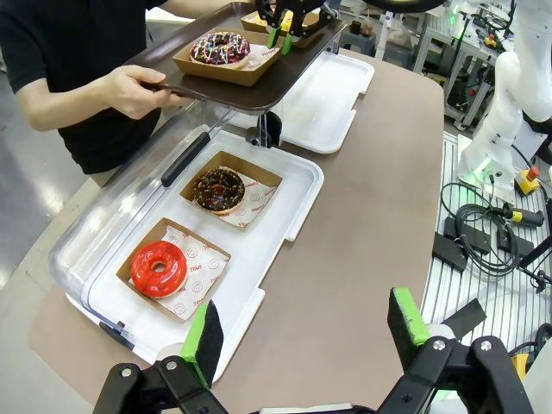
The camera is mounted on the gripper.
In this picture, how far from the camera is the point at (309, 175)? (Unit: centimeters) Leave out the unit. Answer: 65.7
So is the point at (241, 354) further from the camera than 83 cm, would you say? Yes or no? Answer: no
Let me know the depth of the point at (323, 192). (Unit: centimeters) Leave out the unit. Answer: 66.2
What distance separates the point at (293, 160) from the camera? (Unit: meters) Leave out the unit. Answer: 0.665
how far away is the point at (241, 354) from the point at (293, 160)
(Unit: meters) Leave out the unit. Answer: 0.409
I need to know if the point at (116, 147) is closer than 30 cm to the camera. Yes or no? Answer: no
